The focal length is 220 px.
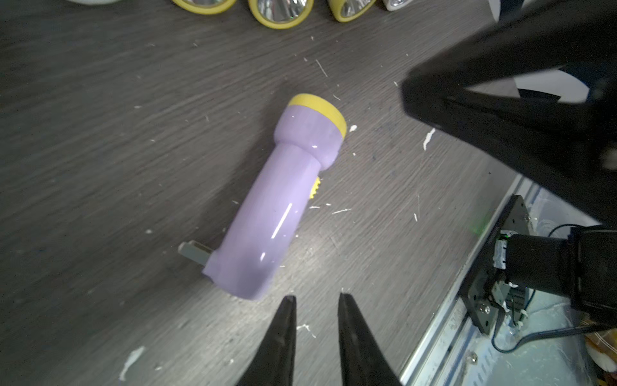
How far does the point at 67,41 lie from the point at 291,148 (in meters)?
0.13

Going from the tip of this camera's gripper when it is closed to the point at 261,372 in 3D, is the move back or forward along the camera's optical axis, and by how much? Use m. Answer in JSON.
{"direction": "back", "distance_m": 0.036}

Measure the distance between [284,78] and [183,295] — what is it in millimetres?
159

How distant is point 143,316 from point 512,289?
1.372 feet

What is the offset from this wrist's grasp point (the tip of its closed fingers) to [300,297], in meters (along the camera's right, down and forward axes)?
(-0.011, 0.031, 0.071)

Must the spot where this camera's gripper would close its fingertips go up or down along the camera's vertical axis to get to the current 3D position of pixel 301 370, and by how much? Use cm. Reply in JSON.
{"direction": "down", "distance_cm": 8.0}

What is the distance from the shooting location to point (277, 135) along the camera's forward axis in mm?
141

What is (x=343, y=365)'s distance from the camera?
0.265 feet

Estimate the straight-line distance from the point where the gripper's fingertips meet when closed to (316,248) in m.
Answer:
0.08

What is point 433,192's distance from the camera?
254 millimetres

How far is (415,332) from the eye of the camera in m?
0.22

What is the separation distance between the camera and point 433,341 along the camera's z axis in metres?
0.23

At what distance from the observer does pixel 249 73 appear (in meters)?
0.16

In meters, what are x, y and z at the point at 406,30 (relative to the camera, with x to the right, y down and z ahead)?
(0.107, -0.169, 0.252)

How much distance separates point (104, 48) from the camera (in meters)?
0.12

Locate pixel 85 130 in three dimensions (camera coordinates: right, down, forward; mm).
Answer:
(-123, -27, 115)

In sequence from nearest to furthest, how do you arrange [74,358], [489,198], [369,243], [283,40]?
1. [74,358]
2. [283,40]
3. [369,243]
4. [489,198]

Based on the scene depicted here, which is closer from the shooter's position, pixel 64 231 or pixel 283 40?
pixel 64 231

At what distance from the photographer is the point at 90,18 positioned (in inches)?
4.71

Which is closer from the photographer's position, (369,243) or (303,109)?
(303,109)

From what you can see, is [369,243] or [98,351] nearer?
[98,351]

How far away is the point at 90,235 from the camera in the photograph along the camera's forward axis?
113 mm

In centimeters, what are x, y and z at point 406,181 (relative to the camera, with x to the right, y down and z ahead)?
(10.0, -0.4, 23.4)

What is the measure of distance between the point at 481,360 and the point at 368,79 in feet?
1.14

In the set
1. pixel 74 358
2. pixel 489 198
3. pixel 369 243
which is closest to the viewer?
pixel 74 358

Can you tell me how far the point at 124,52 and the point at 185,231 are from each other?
104 millimetres

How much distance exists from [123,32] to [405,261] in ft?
0.91
